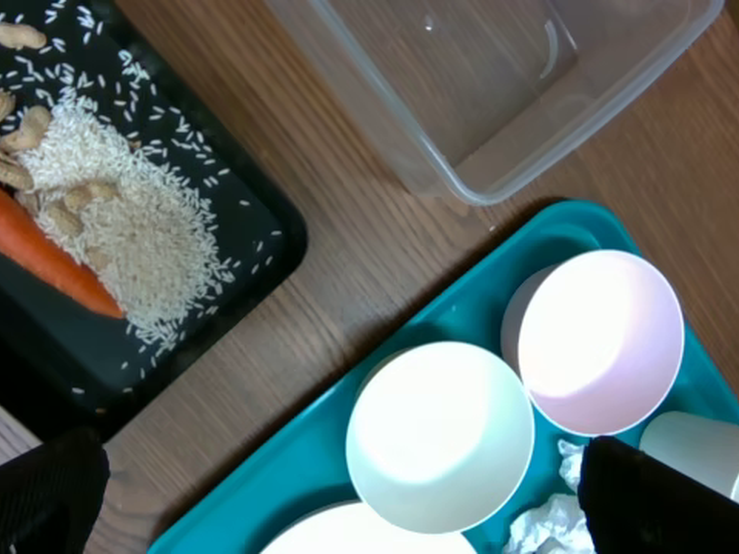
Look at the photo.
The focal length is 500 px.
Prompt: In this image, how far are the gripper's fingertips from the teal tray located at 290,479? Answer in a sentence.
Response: The teal tray located at 290,479 lies roughly 25.9 cm from the fingertips.

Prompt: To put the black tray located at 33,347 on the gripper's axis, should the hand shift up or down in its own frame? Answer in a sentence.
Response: For pointing at the black tray located at 33,347, the required vertical shift in the gripper's own frame is down.

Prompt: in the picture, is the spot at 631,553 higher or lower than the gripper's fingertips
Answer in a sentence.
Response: In the picture, the spot at 631,553 appears lower than the gripper's fingertips.

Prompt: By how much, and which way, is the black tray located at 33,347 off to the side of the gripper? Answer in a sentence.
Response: Measured sideways from the fingers, the position of the black tray located at 33,347 is 18.6 cm to the left.

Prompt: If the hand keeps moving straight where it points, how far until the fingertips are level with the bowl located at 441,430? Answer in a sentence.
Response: For the fingertips to be even with the bowl located at 441,430, the arm must advance 18.7 cm.

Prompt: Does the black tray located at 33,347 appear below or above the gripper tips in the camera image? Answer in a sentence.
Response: In the camera image, the black tray located at 33,347 is above the gripper tips.

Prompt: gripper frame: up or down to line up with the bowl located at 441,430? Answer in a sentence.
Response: In the gripper's own frame, pointing straight at the bowl located at 441,430 requires the gripper to move down.

